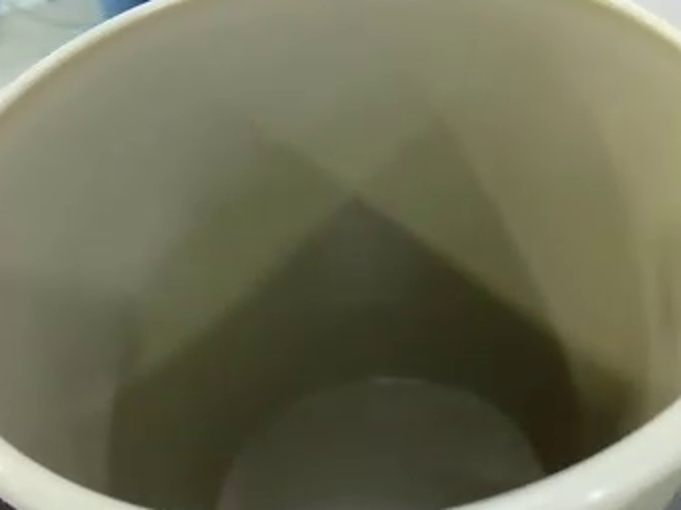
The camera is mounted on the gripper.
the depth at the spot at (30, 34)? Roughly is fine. 267 cm
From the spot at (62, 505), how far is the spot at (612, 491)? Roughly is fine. 4 cm
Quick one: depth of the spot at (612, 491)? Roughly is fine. 5 cm
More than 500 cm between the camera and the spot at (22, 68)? No
